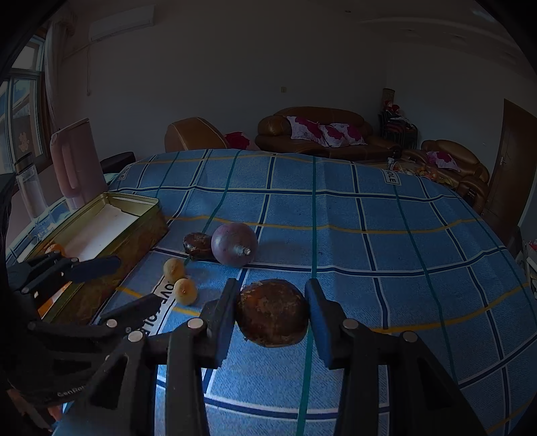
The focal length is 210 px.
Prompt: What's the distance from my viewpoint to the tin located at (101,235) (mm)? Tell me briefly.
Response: The camera is 270 mm from the tin located at (101,235).

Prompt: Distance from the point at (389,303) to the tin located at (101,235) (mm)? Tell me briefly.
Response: Around 437 mm, point to point.

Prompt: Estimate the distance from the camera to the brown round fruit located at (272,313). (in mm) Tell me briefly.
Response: Estimated at 96 mm.

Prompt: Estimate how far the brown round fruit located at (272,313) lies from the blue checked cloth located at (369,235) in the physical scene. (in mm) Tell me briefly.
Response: About 228 mm apart.

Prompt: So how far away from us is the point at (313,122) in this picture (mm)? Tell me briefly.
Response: About 2244 mm.

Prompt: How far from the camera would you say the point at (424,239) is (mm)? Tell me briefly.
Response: About 249 mm.

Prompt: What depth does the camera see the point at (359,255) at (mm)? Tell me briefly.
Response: Estimated at 244 mm.

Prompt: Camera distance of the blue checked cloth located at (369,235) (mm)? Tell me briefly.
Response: About 272 mm from the camera.

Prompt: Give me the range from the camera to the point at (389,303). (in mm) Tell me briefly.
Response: It's roughly 184 mm from the lens.

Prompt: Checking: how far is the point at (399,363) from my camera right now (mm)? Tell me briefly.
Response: Maybe 52 mm.

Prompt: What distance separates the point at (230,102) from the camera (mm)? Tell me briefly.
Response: Close to 2166 mm.

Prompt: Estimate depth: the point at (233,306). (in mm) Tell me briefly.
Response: I'd say 99 mm.

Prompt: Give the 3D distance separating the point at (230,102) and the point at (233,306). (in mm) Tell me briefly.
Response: Just about 2678 mm.

